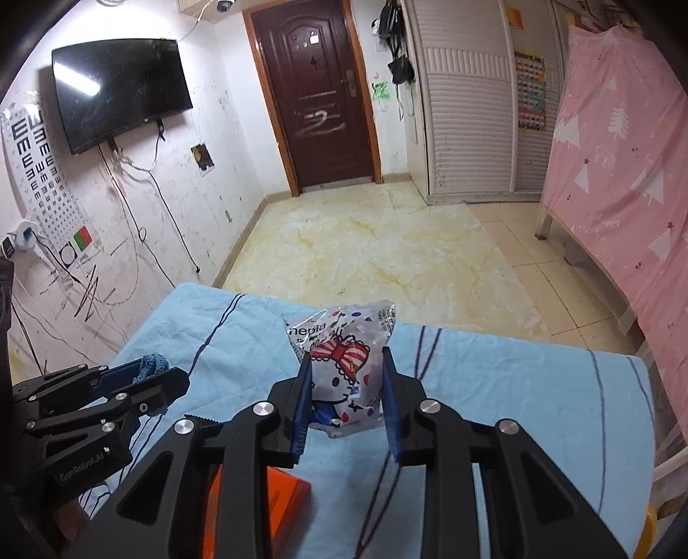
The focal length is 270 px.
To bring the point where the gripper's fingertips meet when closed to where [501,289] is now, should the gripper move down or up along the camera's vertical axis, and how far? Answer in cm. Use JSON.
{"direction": "up", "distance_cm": 5.9}

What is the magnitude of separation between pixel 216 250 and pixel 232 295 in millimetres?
1508

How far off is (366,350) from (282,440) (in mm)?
51

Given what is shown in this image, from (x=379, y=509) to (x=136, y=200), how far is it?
4.464 ft

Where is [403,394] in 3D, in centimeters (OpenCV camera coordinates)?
(2.0, 3.6, 8.7)

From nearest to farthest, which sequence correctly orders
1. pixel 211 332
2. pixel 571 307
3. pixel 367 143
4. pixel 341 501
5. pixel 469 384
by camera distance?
pixel 341 501 → pixel 469 384 → pixel 211 332 → pixel 571 307 → pixel 367 143

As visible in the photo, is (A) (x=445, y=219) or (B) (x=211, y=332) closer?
(B) (x=211, y=332)

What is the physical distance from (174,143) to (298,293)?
46.32 inches

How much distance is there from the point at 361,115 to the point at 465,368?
2435mm

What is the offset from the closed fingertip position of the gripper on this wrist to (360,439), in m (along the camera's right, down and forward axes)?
(0.009, 0.062, 0.029)

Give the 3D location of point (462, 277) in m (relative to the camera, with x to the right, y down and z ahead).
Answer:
(0.623, -0.087, 1.306)

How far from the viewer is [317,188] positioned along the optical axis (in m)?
2.48

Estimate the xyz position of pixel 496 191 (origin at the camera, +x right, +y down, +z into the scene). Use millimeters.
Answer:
(1244, -837, 1799)

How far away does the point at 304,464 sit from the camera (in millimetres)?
150

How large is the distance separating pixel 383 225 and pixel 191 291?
5.359 feet

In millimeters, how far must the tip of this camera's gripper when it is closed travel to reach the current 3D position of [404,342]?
92

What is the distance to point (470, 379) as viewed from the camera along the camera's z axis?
17.4 cm

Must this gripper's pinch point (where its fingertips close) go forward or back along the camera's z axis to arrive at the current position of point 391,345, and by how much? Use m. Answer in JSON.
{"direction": "forward", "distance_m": 0.079}

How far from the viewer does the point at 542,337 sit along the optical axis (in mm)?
945

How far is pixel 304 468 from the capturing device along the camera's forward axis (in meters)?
0.15

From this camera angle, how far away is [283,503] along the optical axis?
11.2cm

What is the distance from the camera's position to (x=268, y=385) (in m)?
0.20

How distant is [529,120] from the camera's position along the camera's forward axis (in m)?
1.34

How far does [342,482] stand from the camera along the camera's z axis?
5.44 inches

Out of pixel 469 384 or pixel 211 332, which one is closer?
pixel 469 384

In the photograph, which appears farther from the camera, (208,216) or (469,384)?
(208,216)

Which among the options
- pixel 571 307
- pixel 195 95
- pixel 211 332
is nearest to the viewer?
pixel 211 332
